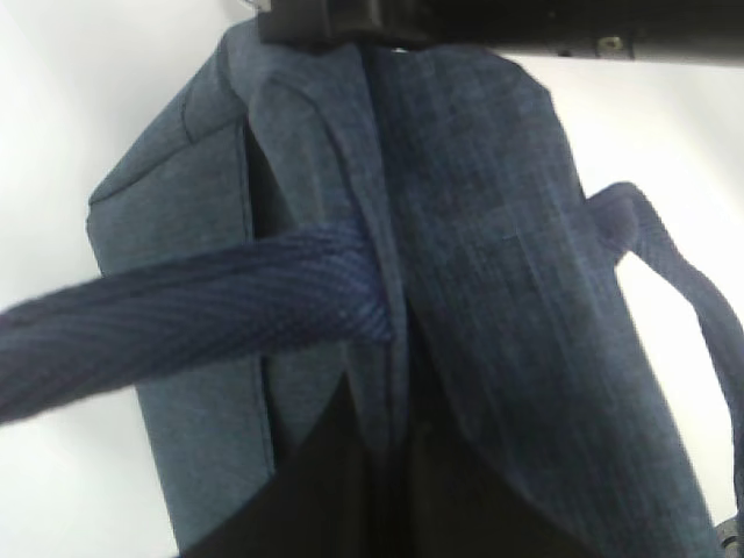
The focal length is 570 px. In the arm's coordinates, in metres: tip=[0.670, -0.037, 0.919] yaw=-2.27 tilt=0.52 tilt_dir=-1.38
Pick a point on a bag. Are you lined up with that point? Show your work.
Bag: pixel (460, 459)
Where the gripper would land: (265, 338)
Error right in the image ≈ -0.003 m
Error up in the image ≈ 0.002 m
Image right, in the arm's axes = (cos(yaw), sin(yaw)) = (cos(-2.27), sin(-2.27)) = (-0.644, -0.765)
Image up, in the arm's axes = (-sin(yaw), cos(yaw)) = (0.765, -0.644)
Move = error right · image right + error up · image up = -0.003 · (-0.644, -0.765) + 0.002 · (0.765, -0.644) = (0.003, 0.001) m
Goal = tip + move = (0.670, -0.037) + (0.003, 0.001) = (0.673, -0.036) m
Length of the move = √(0.003² + 0.001²) = 0.003 m
Lined up (within 0.02 m)? 0.003 < 0.02, so yes
